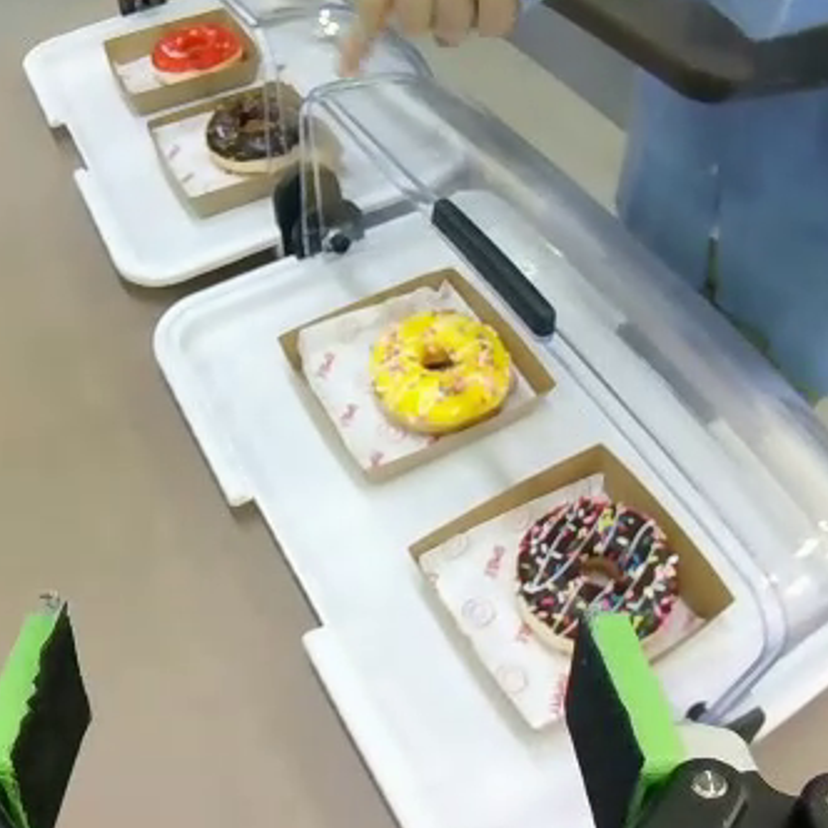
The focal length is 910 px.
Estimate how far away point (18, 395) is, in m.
0.656
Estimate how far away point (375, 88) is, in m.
0.541
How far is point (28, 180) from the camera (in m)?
0.831
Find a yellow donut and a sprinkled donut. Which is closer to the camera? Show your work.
Yellow donut: pixel (442, 367), depth ≈ 60.3 cm
Sprinkled donut: pixel (592, 557), depth ≈ 47.5 cm
Compare the depths: 47.5 < 60.3
Closer: sprinkled donut
